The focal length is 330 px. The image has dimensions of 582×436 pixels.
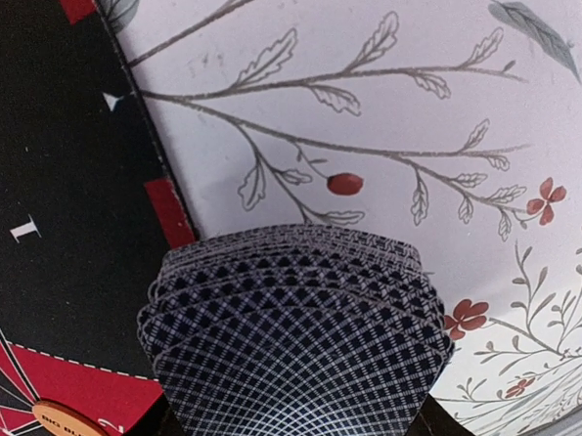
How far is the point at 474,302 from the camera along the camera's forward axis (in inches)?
3.67

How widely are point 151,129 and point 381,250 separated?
2.24 inches

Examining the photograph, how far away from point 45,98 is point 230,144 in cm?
4.9

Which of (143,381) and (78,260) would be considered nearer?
(78,260)

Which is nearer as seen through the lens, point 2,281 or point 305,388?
point 305,388

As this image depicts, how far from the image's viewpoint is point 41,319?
0.308ft

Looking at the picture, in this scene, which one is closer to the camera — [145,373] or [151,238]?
[151,238]

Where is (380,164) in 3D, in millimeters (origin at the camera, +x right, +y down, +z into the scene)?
(20, -12, 73)

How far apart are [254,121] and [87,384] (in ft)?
0.414

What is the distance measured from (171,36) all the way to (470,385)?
0.159 metres

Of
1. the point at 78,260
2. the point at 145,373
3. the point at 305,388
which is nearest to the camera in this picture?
the point at 305,388

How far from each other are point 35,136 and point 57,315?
0.062m

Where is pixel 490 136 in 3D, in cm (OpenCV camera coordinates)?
(4.9, -2.0, 7.0)

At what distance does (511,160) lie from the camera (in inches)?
2.87

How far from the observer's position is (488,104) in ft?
0.218

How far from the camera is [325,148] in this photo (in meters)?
0.071

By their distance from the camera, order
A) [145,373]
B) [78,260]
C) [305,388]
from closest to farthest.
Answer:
[305,388] → [78,260] → [145,373]

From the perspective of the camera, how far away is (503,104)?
0.066m

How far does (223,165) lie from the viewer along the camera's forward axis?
73mm

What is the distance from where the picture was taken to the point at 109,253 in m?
0.081

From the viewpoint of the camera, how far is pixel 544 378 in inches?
4.75

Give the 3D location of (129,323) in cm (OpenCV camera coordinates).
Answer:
(-5.0, 3.3, 9.2)

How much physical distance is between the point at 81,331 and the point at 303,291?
8.8cm
